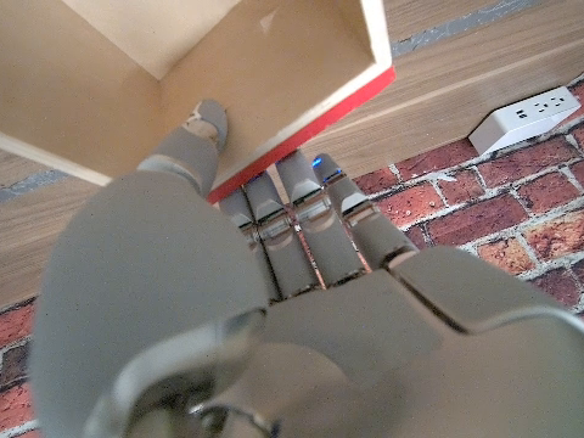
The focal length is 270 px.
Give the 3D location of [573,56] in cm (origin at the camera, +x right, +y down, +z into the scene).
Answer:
(41.7, -22.2, 45.0)

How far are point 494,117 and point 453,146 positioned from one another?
80 millimetres

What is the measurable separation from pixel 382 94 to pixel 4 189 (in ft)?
1.394

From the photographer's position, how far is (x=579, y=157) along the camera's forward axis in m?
0.558

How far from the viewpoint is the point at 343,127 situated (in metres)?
0.381

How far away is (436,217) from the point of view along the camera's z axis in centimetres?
52.3

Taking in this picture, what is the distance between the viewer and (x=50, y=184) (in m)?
0.263

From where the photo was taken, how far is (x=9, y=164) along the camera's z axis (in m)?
0.227

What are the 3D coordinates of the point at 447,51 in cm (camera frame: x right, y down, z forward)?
(17.4, -17.4, 32.9)

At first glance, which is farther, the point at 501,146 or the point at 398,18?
the point at 501,146

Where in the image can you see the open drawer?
(191, 61)

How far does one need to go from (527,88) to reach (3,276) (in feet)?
2.882

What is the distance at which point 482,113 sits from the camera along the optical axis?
1.659ft

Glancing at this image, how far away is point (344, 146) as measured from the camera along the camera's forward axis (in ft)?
1.395

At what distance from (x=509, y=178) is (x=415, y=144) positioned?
199 millimetres

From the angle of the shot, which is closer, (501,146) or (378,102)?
(378,102)

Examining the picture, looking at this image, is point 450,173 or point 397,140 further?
point 450,173

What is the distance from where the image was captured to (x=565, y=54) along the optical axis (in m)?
0.434
